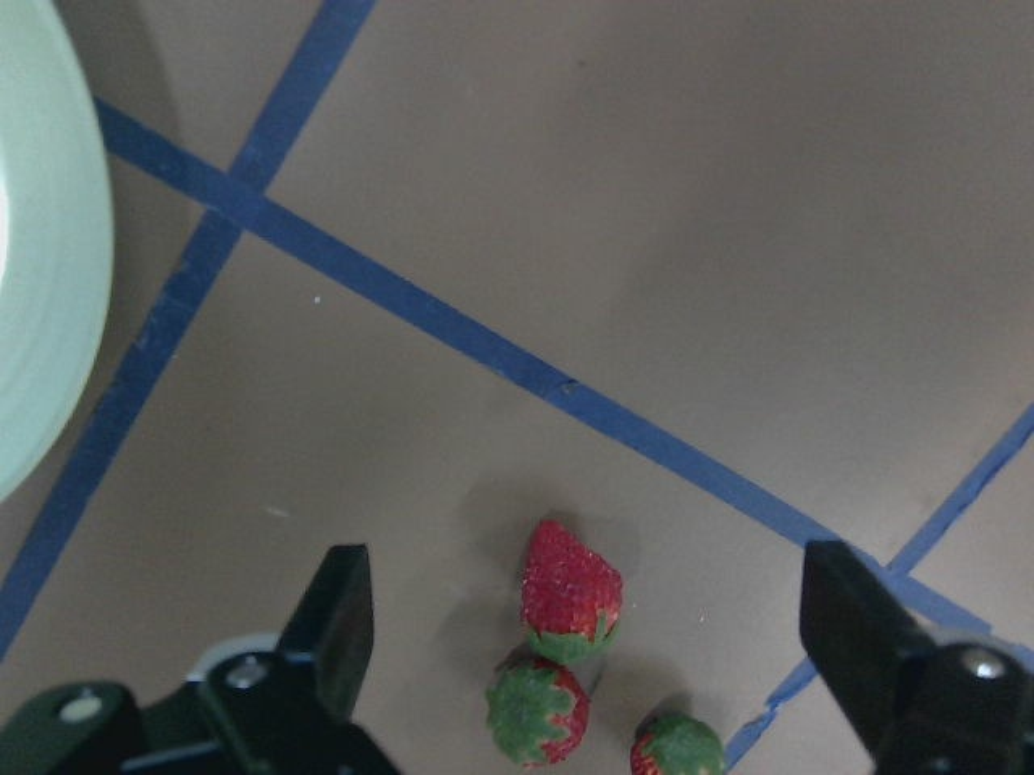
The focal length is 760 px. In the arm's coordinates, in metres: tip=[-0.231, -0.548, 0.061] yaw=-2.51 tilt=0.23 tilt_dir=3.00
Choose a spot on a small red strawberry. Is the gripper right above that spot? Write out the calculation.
Small red strawberry: at (676, 743)
Where the gripper would land: (536, 438)
Offset right in the picture ≈ 0.043 m
Offset up in the picture ≈ -0.109 m
Picture right, in the arm's axes = (cos(yaw), sin(yaw)) = (cos(-2.51), sin(-2.51)) = (-0.807, -0.590)
Picture up, in the arm's axes = (-sin(yaw), cos(yaw)) = (0.590, -0.807)
Move = offset right × picture right + offset up × picture up = 0.043 × (-0.807, -0.590) + (-0.109) × (0.590, -0.807) = (-0.099, 0.063) m
New position = tip + move = (-0.231, -0.548) + (-0.099, 0.063) = (-0.330, -0.485) m
Distance to move = √((-0.099)² + 0.063²) = 0.117 m
Lined up (within 0.02 m)? 0.117 ≥ 0.02, so no
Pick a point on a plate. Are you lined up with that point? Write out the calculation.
Plate: at (55, 194)
Where the gripper would land: (536, 438)
Offset right in the picture ≈ -0.106 m
Offset up in the picture ≈ 0.075 m
Picture right, in the arm's axes = (cos(yaw), sin(yaw)) = (cos(-2.51), sin(-2.51)) = (-0.807, -0.590)
Picture up, in the arm's axes = (-sin(yaw), cos(yaw)) = (0.590, -0.807)
Move = offset right × picture right + offset up × picture up = -0.106 × (-0.807, -0.590) + 0.075 × (0.590, -0.807) = (0.130, 0.002) m
New position = tip + move = (-0.231, -0.548) + (0.130, 0.002) = (-0.101, -0.546) m
Distance to move = √(0.130² + 0.002²) = 0.130 m
Lined up (within 0.02 m)? 0.130 ≥ 0.02, so no
